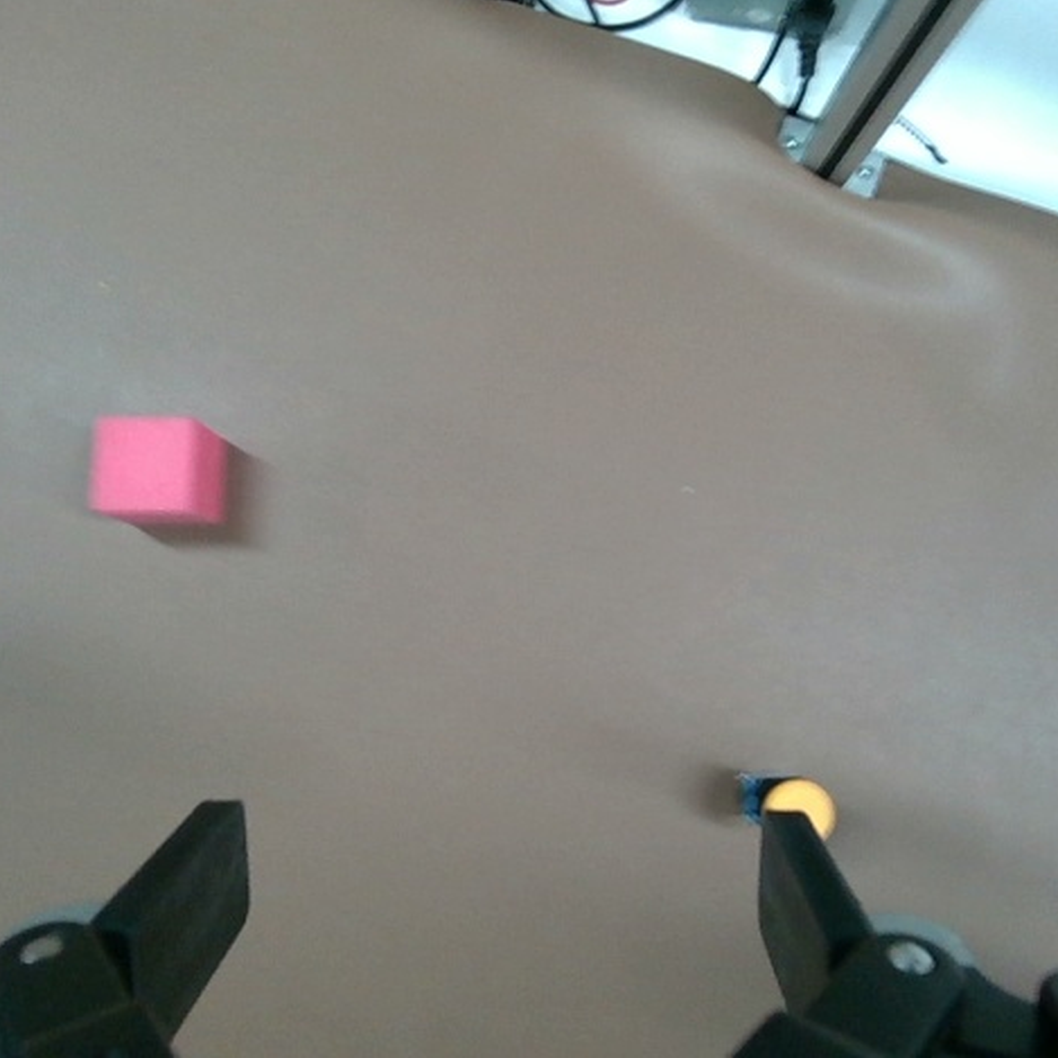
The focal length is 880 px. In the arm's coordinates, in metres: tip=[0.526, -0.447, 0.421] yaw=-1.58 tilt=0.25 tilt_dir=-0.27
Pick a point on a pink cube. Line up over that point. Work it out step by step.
Pink cube: pixel (159, 470)
Going straight down, the gripper lands at: (505, 718)
Offset right in the image ≈ -0.209 m
Offset up in the image ≈ 0.156 m
Image right, in the arm's axes = (cos(yaw), sin(yaw)) = (cos(-1.58), sin(-1.58)) = (-0.009, -1.000)
Image up, in the arm's axes = (-sin(yaw), cos(yaw)) = (1.000, -0.009)
Move = offset right · image right + offset up · image up = -0.209 · (-0.009, -1.000) + 0.156 · (1.000, -0.009) = (0.158, 0.208) m
Goal = tip + move = (0.526, -0.447) + (0.158, 0.208) = (0.684, -0.239) m
Length of the move = √(0.158² + 0.208²) = 0.261 m
Already lined up (within 0.02 m)? 0.261 ≥ 0.02, so no
